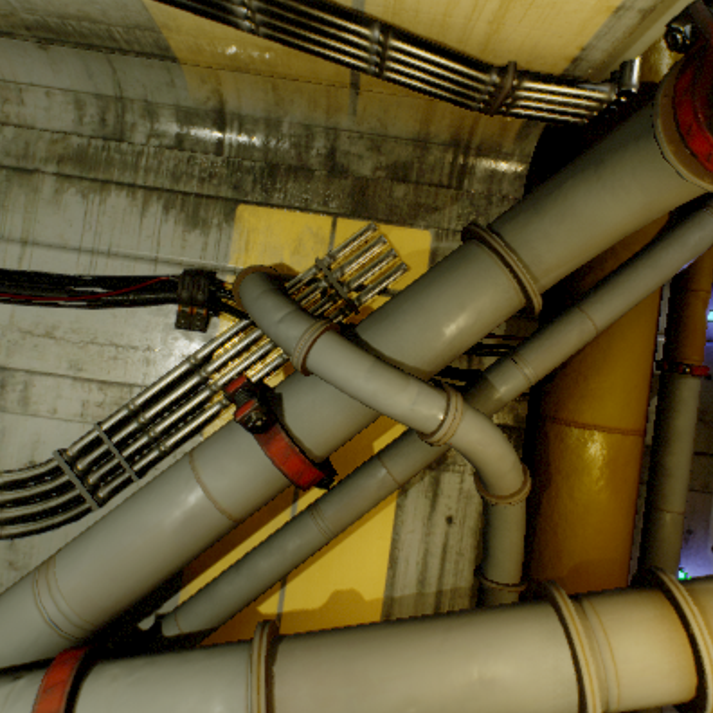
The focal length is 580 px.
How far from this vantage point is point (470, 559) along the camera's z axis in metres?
3.89

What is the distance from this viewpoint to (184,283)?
3.64m

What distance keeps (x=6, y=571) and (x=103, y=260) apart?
2.09m

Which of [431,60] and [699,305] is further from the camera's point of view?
[699,305]

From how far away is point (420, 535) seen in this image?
3.87 metres

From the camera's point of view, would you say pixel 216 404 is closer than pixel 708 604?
No

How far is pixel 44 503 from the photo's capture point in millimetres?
3733

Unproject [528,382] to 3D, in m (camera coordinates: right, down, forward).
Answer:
(1.03, 0.14, 3.47)

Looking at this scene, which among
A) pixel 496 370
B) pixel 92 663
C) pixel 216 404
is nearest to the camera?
pixel 92 663

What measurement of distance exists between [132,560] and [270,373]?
4.26ft

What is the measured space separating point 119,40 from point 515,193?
2577 millimetres

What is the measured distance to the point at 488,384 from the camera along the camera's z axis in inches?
136

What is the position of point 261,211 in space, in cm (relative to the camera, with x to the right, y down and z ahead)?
(-63, -97, 375)

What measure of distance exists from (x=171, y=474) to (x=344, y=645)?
124cm

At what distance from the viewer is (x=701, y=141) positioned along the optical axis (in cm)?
214

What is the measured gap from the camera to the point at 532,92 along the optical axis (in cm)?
282

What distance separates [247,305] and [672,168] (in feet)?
7.36

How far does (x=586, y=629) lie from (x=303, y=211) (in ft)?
9.21

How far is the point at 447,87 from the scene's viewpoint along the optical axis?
2.91 metres

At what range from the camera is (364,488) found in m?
3.45

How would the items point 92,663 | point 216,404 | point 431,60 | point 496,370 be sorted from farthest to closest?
point 216,404, point 496,370, point 92,663, point 431,60

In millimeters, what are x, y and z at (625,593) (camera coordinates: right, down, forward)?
(1315, 1143, 2913)

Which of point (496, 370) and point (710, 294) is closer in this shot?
point (496, 370)
